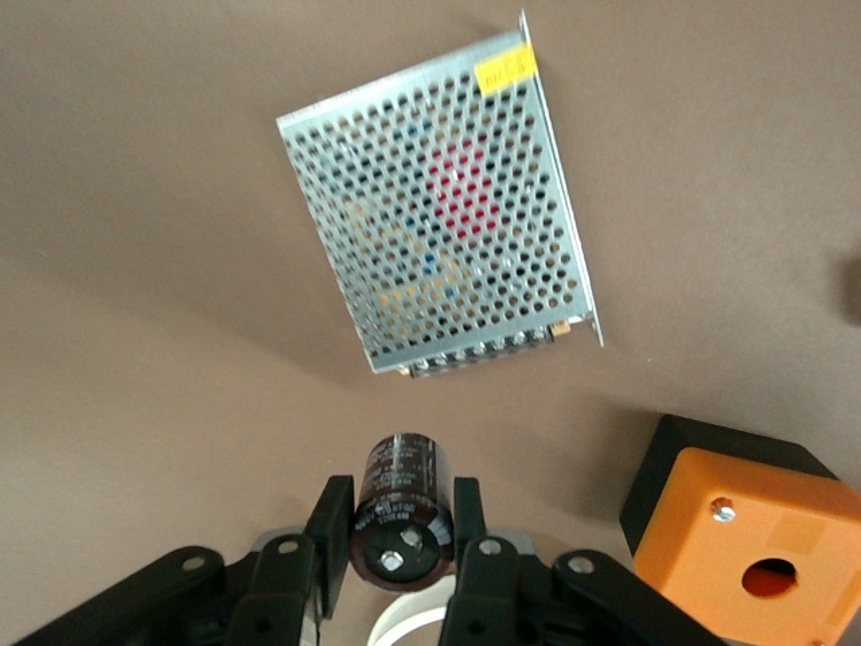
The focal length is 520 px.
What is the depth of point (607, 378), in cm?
25.8
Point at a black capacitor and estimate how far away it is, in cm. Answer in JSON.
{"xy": [401, 541], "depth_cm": 14.5}
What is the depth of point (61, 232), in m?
0.26
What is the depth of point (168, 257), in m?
0.26
